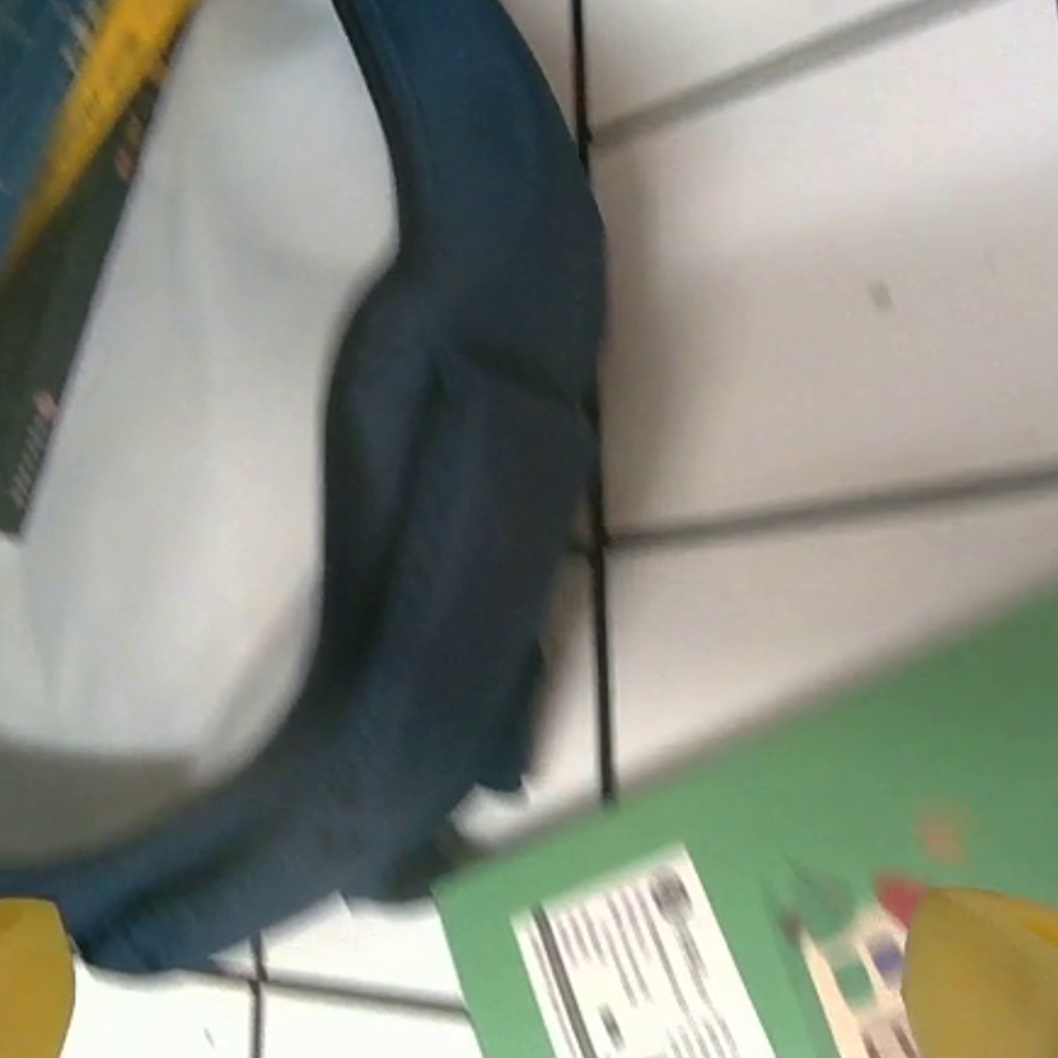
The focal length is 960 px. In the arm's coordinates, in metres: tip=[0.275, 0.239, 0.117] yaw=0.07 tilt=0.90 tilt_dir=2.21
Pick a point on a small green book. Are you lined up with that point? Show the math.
Small green book: at (677, 964)
Spot straight below the gripper: (792, 892)
Error right in the image: about -0.023 m
Error up in the image: about -0.012 m
Image right, in the arm's axes = (cos(yaw), sin(yaw)) = (cos(0.07), sin(0.07)) = (0.998, 0.070)
Image up, in the arm's axes = (-sin(yaw), cos(yaw)) = (-0.070, 0.998)
Move = error right * image right + error up * image up = -0.023 * (0.998, 0.070) + (-0.012) * (-0.070, 0.998) = (-0.022, -0.014) m
Target = tip + move = (0.275, 0.239) + (-0.022, -0.014) = (0.253, 0.225) m
Distance to move = sqrt((-0.022)^2 + (-0.014)^2) = 0.026 m
Lined up (within 0.02 m)? 0.026 >= 0.02, so no
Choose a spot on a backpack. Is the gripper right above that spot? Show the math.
Backpack: at (385, 356)
Spot straight below the gripper: (792, 892)
Error right in the image: about -0.046 m
Error up in the image: about 0.095 m
Image right, in the arm's axes = (cos(yaw), sin(yaw)) = (cos(0.07), sin(0.07)) = (0.998, 0.070)
Image up, in the arm's axes = (-sin(yaw), cos(yaw)) = (-0.070, 0.998)
Move = error right * image right + error up * image up = -0.046 * (0.998, 0.070) + 0.095 * (-0.070, 0.998) = (-0.053, 0.092) m
Target = tip + move = (0.275, 0.239) + (-0.053, 0.092) = (0.222, 0.331) m
Distance to move = sqrt((-0.053)^2 + 0.092^2) = 0.106 m
Lined up (within 0.02 m)? 0.106 >= 0.02, so no
